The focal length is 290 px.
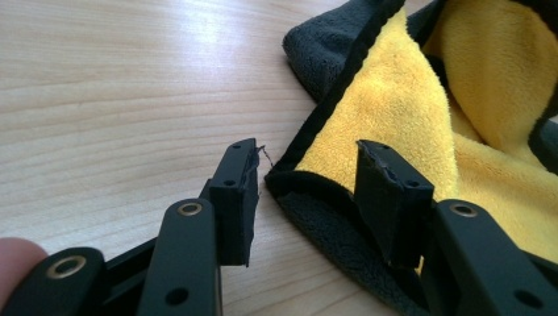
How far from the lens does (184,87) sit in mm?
156

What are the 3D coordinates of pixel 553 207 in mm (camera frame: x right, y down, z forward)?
(169, 31, 173)

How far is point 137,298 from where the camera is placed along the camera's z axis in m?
0.062

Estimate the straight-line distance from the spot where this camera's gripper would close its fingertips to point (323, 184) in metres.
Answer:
0.011

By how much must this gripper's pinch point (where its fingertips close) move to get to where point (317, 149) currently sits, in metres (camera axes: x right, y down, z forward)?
(0.008, -0.010, 0.023)

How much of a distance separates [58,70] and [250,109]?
96mm

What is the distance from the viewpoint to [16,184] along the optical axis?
0.105 meters

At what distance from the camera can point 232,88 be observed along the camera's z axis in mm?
167

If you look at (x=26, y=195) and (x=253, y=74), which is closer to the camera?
(x=26, y=195)

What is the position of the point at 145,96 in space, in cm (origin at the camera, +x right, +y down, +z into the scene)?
(-6.7, -3.1, 14.4)

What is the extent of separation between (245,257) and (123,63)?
12.9 centimetres

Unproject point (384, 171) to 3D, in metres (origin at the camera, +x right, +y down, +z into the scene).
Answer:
(0.030, 0.004, 0.080)

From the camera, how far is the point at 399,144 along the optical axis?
0.409ft

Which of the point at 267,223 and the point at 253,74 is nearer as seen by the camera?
the point at 267,223

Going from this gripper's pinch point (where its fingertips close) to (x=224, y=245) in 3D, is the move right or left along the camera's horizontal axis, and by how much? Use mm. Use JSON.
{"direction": "left", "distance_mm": 25}

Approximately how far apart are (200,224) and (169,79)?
114 mm

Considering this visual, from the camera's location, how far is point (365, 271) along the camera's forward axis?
111 mm

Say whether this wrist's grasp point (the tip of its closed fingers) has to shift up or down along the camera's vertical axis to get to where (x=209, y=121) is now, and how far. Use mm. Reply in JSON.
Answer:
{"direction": "up", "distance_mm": 25}

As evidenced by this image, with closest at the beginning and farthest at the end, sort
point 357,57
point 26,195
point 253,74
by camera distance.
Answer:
point 26,195
point 357,57
point 253,74

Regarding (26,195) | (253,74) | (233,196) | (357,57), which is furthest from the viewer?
(253,74)

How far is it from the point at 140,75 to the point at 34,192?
7.5cm

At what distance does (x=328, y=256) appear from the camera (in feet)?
0.393

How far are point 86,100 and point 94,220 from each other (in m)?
0.060

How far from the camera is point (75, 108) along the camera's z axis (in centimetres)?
12.8

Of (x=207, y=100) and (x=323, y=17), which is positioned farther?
(x=323, y=17)

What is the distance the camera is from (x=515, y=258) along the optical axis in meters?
0.055
